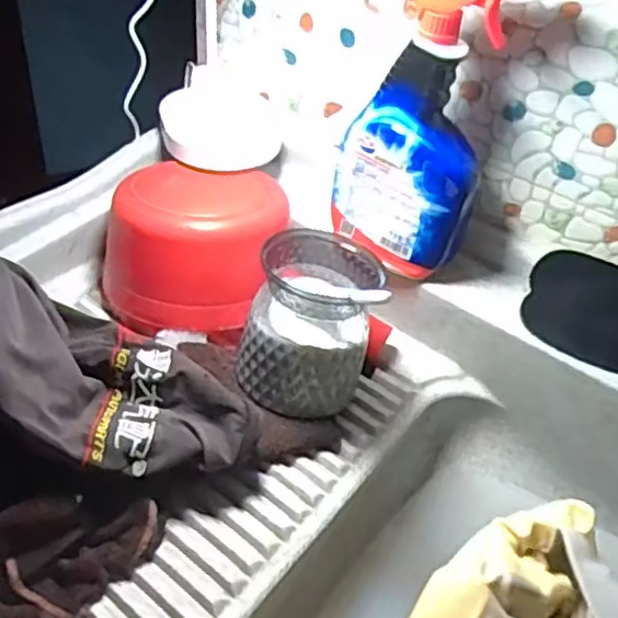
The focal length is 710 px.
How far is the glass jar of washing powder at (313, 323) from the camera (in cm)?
58.7
